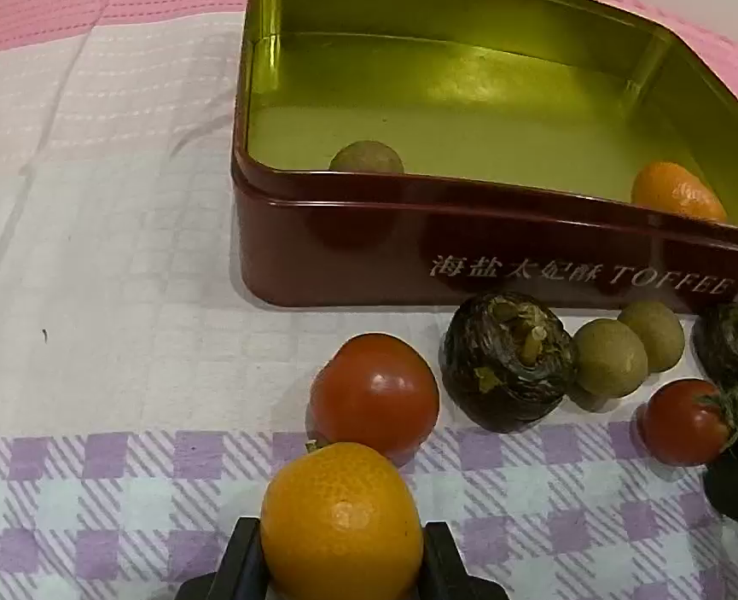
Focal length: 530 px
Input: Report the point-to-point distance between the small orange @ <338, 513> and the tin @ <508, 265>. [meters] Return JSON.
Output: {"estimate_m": 0.089}
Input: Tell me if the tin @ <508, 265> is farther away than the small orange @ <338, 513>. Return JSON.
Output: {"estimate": true}
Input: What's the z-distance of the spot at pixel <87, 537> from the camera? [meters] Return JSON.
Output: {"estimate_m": 0.111}
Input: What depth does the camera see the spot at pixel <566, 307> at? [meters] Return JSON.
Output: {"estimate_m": 0.173}
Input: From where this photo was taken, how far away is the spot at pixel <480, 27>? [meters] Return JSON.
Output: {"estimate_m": 0.262}
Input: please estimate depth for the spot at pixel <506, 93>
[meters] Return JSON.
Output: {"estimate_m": 0.249}
